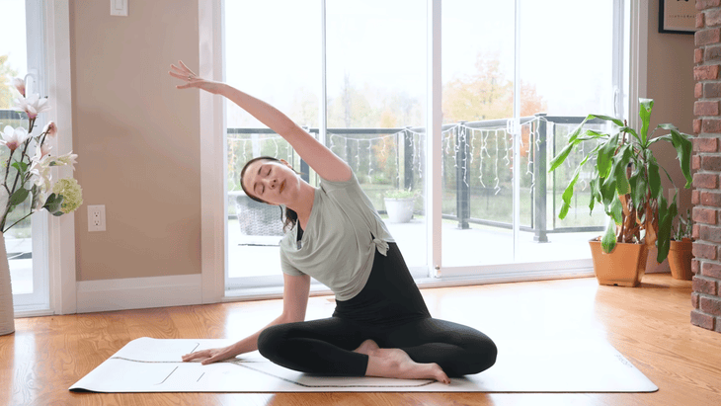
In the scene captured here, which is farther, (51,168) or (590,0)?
(590,0)

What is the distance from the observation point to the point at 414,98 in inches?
139

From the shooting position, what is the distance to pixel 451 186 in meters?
3.60

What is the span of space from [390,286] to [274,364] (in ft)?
1.51

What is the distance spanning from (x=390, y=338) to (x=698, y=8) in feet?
6.02

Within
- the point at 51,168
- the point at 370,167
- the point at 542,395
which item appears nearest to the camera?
the point at 542,395

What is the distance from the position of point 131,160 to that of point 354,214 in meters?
1.50

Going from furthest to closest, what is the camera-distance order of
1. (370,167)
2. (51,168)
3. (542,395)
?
(370,167) > (51,168) > (542,395)

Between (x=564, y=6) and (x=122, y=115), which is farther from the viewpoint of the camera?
(x=564, y=6)

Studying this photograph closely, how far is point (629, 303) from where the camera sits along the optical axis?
2.99m

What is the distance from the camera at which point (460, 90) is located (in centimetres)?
359

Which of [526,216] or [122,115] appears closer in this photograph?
[122,115]

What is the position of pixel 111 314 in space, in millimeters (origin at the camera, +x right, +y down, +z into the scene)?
(-1123, 503, 2830)

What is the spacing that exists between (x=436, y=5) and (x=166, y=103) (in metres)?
1.55

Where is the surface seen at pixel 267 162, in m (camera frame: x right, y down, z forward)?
(-0.28, -0.12, 1.87)

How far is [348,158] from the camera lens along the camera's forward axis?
135 inches

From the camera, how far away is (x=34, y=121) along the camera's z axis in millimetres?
2723

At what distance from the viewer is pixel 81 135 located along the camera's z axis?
2846mm

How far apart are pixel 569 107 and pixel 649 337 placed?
1793mm

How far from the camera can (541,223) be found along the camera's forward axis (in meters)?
3.79

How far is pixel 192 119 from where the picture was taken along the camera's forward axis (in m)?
3.02

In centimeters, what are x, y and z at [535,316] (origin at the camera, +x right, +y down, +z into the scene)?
(77, 50, 275)

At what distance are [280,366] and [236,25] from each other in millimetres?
1890
